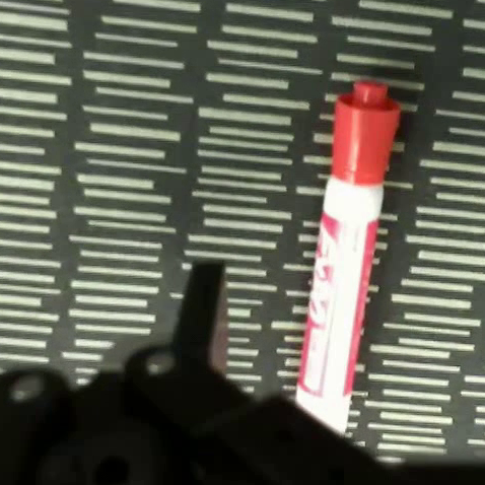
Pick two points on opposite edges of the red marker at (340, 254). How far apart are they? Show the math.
Actual size ≈ 1.7 cm
Edge pixels: (316, 250), (372, 260)
Apparent size = √((372 - 316)² + (260 - 250)²) = 57 px
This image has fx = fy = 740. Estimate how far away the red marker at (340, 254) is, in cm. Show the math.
Depth = focal length · actual size / apparent size = 740 · 1.7 / 57 = 22.1 cm
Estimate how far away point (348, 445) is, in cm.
9.0
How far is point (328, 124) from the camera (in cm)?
22.5
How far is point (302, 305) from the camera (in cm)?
25.2
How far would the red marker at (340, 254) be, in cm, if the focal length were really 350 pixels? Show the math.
Depth = focal length · actual size / apparent size = 350 · 1.7 / 57 = 10.4 cm
